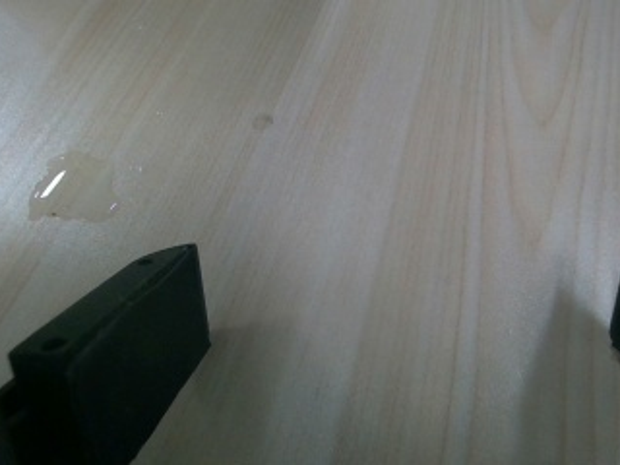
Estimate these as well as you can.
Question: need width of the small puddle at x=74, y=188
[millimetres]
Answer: 21 millimetres

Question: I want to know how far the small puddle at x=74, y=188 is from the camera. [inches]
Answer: 4.5 inches

